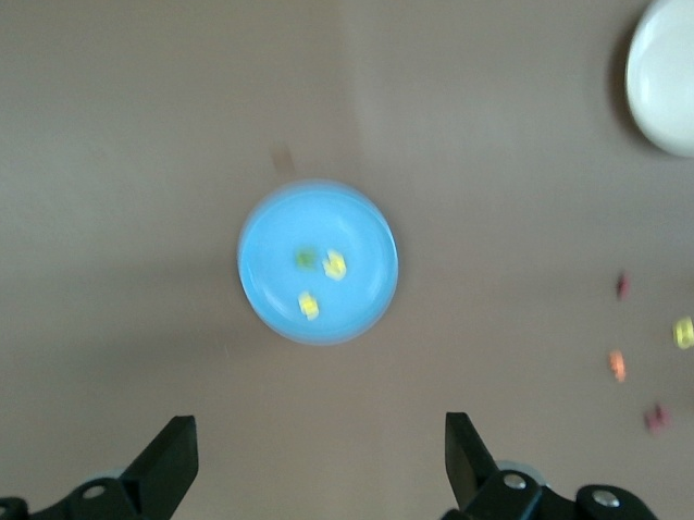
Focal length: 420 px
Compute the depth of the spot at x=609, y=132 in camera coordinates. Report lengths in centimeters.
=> 54.3cm
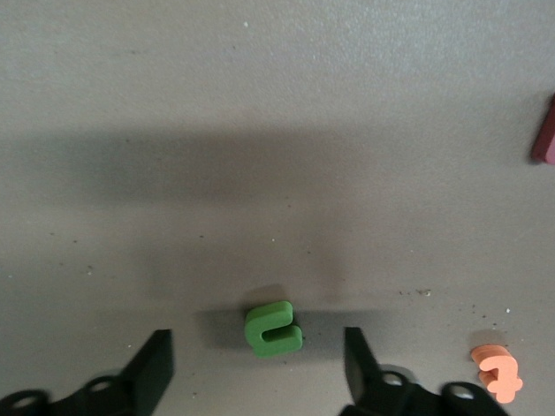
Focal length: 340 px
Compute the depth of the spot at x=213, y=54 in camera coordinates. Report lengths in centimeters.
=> 12.6cm
